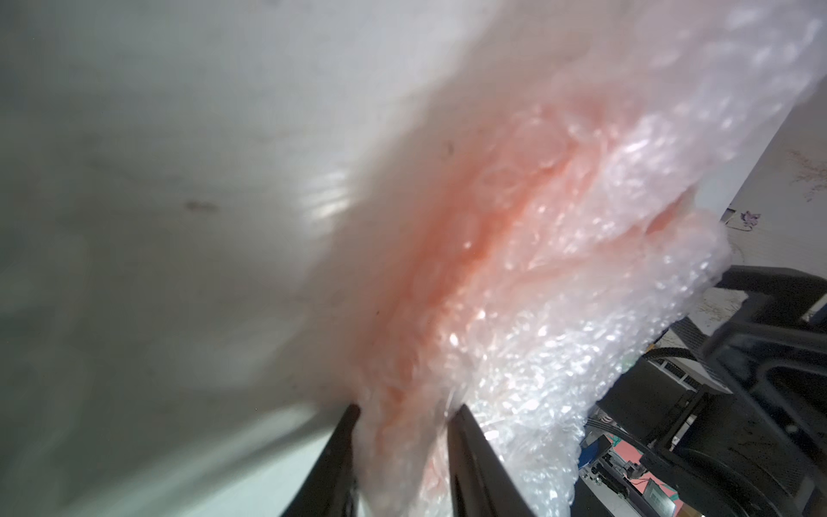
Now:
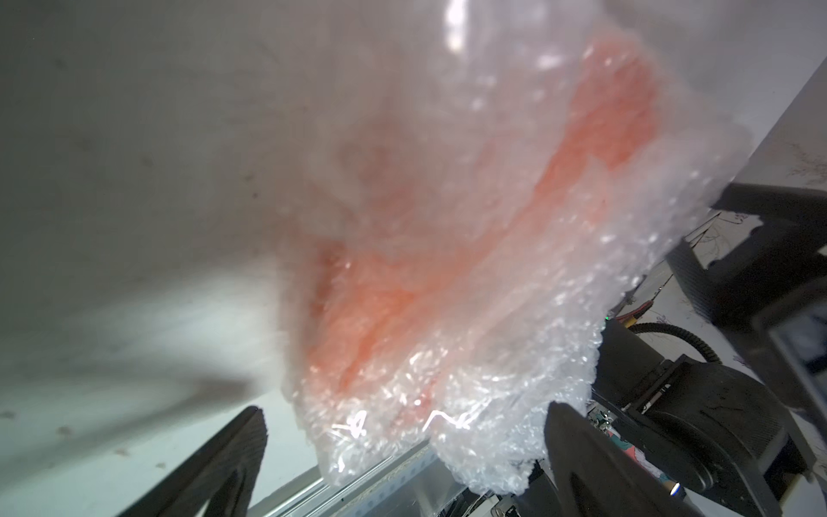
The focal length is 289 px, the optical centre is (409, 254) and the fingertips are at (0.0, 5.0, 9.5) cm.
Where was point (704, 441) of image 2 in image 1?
[738, 481]
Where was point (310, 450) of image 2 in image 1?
out of view
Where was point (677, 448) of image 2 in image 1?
[710, 487]
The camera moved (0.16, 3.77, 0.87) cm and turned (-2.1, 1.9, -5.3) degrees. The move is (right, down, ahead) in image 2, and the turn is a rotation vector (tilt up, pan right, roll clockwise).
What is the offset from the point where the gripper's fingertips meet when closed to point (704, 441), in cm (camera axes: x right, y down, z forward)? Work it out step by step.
In image 1: (738, 481)
Lens distortion: small
Corrected for the turn = (738, 481) rotated by (2.1, -1.9, 5.3) degrees = (688, 484)
Disparity in y = 484 - 441 = 43 px
Pixels from centre = 484 - 254 = 230 px
Depth = (focal length · move down - pixels from centre · move ahead) / disparity = (289 · 3.77 - 230 · 0.87) / 43 = (1089.53 - 200.1) / 43 = 889.43 / 43 = 20.7 cm
Right of the camera ≈ 21.2 cm
Down from the camera ≈ 12.5 cm
Offset = (right, down, depth) - fingertips = (21.2, 12.5, 20.7) - (0.0, 5.0, 9.5) = (21.2, 7.5, 11.2) cm
Between the fingers? no
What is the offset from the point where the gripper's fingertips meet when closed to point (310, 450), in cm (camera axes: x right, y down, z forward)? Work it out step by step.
In image 1: out of view, so can't triangulate
Depth ≈ 14.6 cm
Right of the camera ≈ -5.0 cm
Down from the camera ≈ 9.3 cm
Offset = (right, down, depth) - fingertips = (-5.0, 9.3, 14.6) - (0.0, 5.0, 9.5) = (-5.0, 4.3, 5.1) cm
Between the fingers? no
